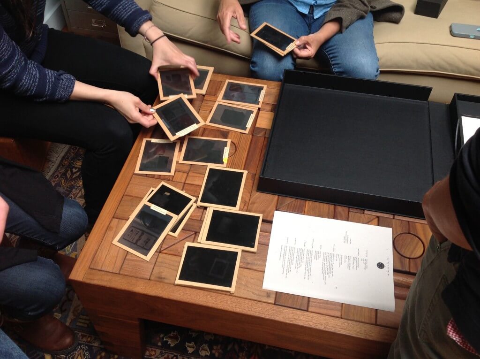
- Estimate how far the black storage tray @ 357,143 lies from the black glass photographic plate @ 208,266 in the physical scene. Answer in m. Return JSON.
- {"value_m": 0.52}
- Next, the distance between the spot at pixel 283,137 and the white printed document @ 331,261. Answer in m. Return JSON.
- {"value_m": 0.37}
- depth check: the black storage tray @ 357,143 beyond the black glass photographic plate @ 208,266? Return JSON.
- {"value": true}
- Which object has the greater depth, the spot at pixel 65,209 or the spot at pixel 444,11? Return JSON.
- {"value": "spot at pixel 444,11"}
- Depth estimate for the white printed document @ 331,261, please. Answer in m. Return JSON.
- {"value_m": 1.45}
